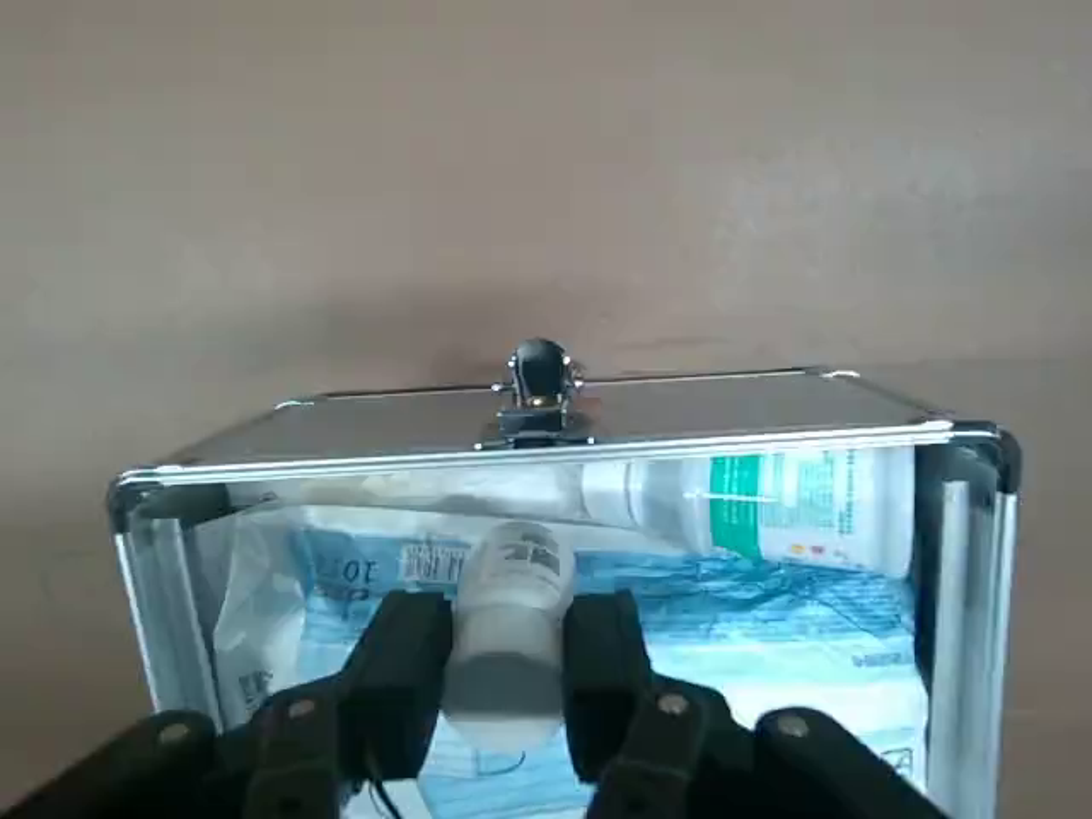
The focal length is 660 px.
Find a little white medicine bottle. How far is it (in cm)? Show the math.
Location: (502, 678)
Edge pixels: (455, 632), (560, 641)
Size in the image = sqrt((560 - 455)^2 + (641 - 632)^2) = 105 px
Physical size: about 2.1 cm
Distance = focal length * physical size / size in the image = 660 * 2.1 / 105 = 13.2 cm
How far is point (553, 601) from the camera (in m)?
0.136
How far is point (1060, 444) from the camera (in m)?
0.283
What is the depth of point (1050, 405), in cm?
28.0
